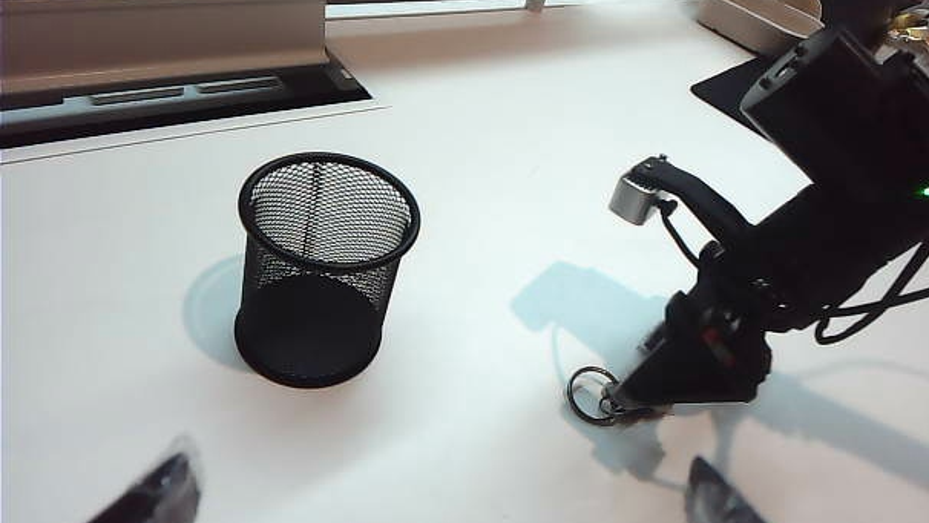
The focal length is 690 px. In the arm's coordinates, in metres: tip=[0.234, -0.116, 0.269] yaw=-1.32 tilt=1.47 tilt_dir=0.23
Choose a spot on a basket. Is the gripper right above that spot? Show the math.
Basket: pixel (324, 267)
Going straight down, the gripper lands: below the image
Error right in the image ≈ -0.049 m
Error up in the image ≈ 0.194 m
Image right, in the arm's axes = (cos(yaw), sin(yaw)) = (cos(-1.32), sin(-1.32)) = (0.248, -0.969)
Image up, in the arm's axes = (-sin(yaw), cos(yaw)) = (0.969, 0.248)
Move = error right · image right + error up · image up = -0.049 · (0.248, -0.969) + 0.194 · (0.969, 0.248) = (0.176, 0.096) m
New position = tip + move = (0.234, -0.116) + (0.176, 0.096) = (0.410, -0.020) m
Distance to move = √(0.176² + 0.096²) = 0.200 m
Lined up (within 0.02 m)? 0.200 ≥ 0.02, so no
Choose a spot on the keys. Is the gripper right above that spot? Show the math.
Keys: pixel (594, 394)
Going straight down, the gripper lands: below the image
Error right in the image ≈ 0.115 m
Error up in the image ≈ 0.233 m
Image right, in the arm's axes = (cos(yaw), sin(yaw)) = (cos(-1.32), sin(-1.32)) = (0.248, -0.969)
Image up, in the arm's axes = (-sin(yaw), cos(yaw)) = (0.969, 0.248)
Move = error right · image right + error up · image up = 0.115 · (0.248, -0.969) + 0.233 · (0.969, 0.248) = (0.254, -0.054) m
New position = tip + move = (0.234, -0.116) + (0.254, -0.054) = (0.488, -0.170) m
Distance to move = √(0.254² + (-0.054)²) = 0.260 m
Lined up (within 0.02 m)? 0.260 ≥ 0.02, so no
